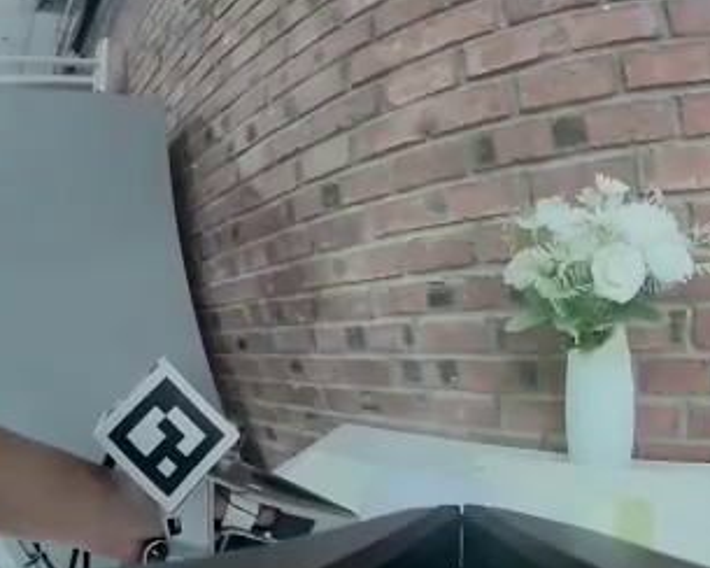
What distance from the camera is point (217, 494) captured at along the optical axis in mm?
207

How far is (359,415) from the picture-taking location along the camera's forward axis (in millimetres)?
618

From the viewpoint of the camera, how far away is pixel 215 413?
21.4cm

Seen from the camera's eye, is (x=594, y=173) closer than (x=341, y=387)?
Yes

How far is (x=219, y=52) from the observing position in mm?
745

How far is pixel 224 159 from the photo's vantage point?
2.507 ft

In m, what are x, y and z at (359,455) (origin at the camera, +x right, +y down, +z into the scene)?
(-0.003, 0.264, 0.517)

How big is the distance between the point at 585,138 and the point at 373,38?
1.110 ft

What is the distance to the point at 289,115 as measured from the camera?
615mm

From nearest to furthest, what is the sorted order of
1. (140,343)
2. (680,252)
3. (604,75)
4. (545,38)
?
(680,252) → (604,75) → (545,38) → (140,343)

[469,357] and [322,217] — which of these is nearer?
[469,357]

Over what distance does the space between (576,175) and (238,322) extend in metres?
0.73

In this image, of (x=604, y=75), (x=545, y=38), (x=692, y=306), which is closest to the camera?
(x=692, y=306)

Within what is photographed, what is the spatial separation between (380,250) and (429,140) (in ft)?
0.55

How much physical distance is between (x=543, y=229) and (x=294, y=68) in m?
0.55

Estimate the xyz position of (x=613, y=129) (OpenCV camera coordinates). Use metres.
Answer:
(0.259, -0.179, 0.300)

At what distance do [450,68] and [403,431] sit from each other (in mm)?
545

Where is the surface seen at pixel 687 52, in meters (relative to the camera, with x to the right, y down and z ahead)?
(0.313, -0.264, 0.233)

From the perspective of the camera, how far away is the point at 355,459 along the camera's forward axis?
1.658 feet

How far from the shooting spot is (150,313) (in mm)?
745

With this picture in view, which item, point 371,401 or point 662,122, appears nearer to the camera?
point 662,122

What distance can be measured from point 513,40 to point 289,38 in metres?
0.41

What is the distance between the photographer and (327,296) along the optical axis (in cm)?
61.7
